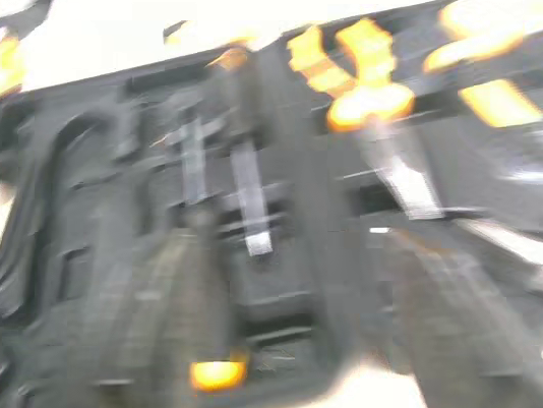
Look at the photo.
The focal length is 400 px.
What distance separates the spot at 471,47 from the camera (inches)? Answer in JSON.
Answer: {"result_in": 9.3}
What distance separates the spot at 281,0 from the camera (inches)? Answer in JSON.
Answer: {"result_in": 14.5}
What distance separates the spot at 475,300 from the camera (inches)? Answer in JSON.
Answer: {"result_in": 2.6}
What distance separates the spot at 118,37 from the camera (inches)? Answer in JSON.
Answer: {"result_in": 14.4}
